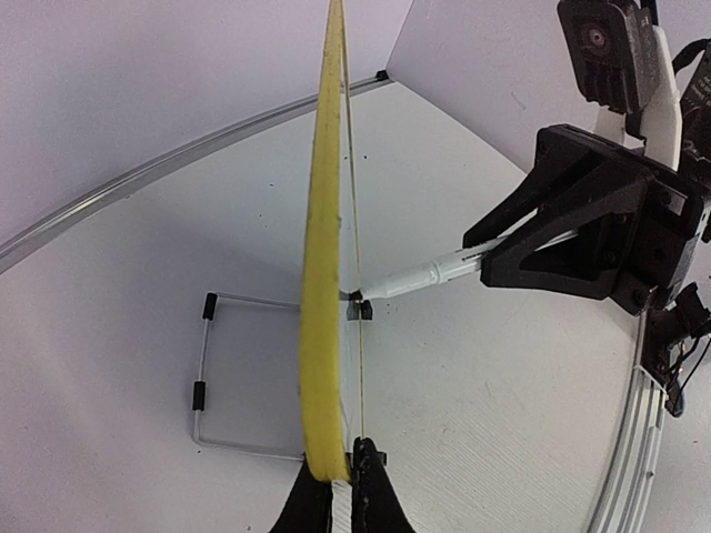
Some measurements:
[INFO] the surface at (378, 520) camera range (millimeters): 58
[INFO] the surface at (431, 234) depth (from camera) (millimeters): 520
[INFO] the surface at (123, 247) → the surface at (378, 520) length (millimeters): 411
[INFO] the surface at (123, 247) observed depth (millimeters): 375
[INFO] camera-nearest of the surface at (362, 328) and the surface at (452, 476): surface at (452, 476)
